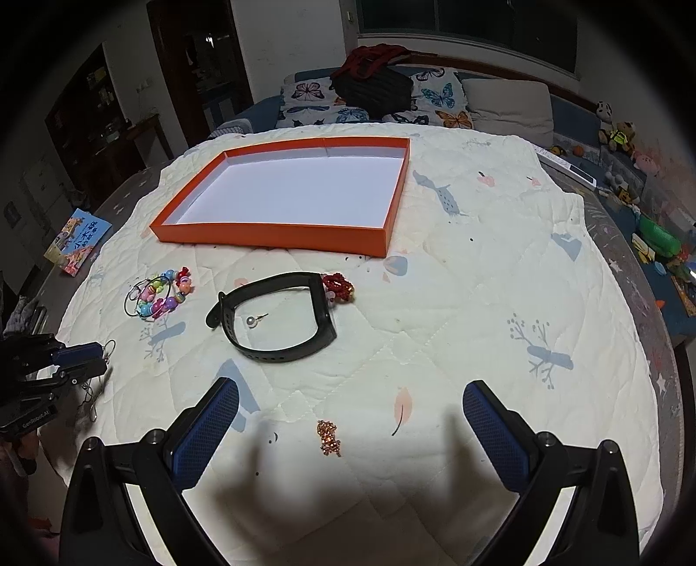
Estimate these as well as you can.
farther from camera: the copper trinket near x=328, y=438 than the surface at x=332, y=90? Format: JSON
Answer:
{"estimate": false}
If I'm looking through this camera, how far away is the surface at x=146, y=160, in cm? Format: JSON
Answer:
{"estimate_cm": 206.6}
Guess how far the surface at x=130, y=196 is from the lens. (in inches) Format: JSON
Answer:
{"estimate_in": 17.7}
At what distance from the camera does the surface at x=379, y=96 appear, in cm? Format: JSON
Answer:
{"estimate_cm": 121.2}
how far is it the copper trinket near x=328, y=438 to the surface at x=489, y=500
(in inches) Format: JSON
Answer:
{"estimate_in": 4.0}
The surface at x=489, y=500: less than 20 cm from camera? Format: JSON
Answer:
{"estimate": true}
